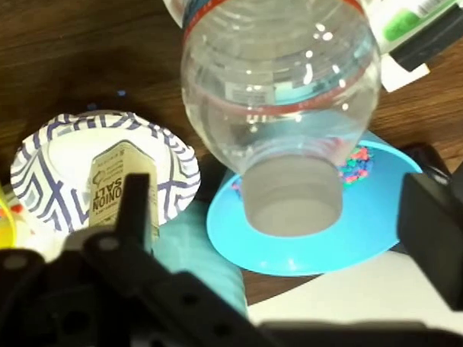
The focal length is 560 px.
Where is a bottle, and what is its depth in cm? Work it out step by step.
Pixel: (282, 55)
Opposite edges: (182, 79), (367, 24)
Apparent size = √((367 - 182)² + (79 - 24)²) = 193 px
True size ≈ 5.9 cm
Distance from the camera = focal length · true size / apparent size = 560 · 5.9 / 193 = 17.1 cm
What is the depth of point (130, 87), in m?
0.434
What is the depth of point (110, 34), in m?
0.398
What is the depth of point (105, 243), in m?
0.118
